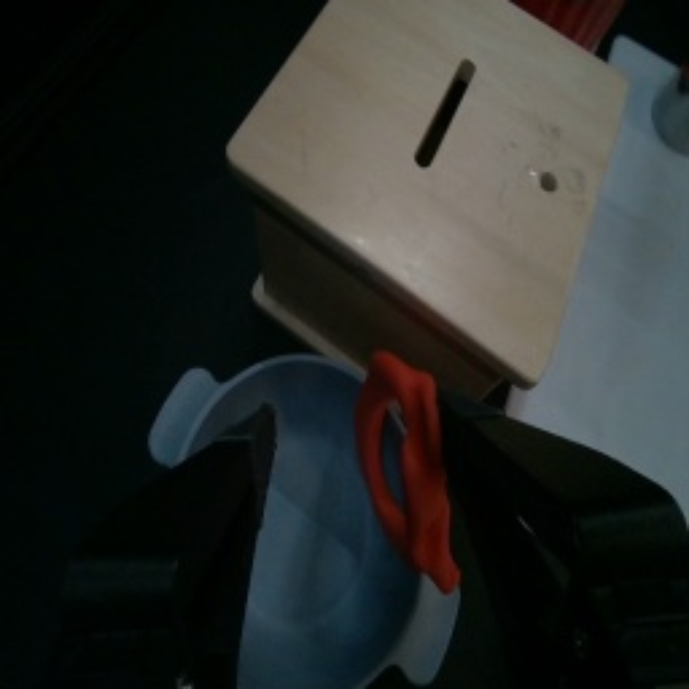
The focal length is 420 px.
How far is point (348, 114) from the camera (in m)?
0.19
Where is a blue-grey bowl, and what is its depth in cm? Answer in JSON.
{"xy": [292, 528], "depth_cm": 23.6}
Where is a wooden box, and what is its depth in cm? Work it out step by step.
Pixel: (431, 176)
Endpoints: (239, 128), (585, 230)
Size in pixels = √((585 - 239)² + (230 - 128)²) = 361 px
Real size ≈ 15.8 cm
Depth = focal length · real size / size in pixels = 420 · 15.8 / 361 = 18.4 cm
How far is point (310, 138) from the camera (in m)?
0.19
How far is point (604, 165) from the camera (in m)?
0.20
